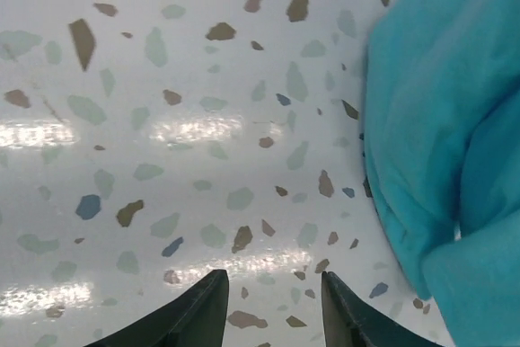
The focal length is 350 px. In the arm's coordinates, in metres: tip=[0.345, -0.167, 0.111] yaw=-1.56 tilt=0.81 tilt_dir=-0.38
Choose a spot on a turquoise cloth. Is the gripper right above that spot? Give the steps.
Turquoise cloth: at (450, 108)
Spot straight below the gripper: (225, 239)
Gap right in the picture ~ 0.113 m
Gap up in the picture ~ 0.082 m
Picture right, in the arm's axes = (cos(yaw), sin(yaw)) = (cos(-1.56), sin(-1.56)) = (0.011, -1.000)
Picture up, in the arm's axes = (-sin(yaw), cos(yaw)) = (1.000, 0.011)
Move = gap right * picture right + gap up * picture up = 0.113 * (0.011, -1.000) + 0.082 * (1.000, 0.011) = (0.083, -0.112) m
Target = tip + move = (0.345, -0.167) + (0.083, -0.112) = (0.428, -0.279) m
Distance to move = sqrt(0.083**2 + (-0.112)**2) = 0.139 m
Lined up (within 0.02 m)? 0.139 >= 0.02, so no
